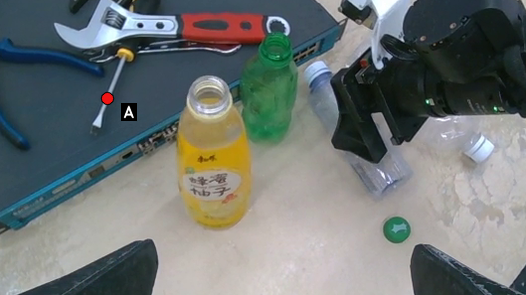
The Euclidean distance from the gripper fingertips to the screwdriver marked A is 14.6 in.
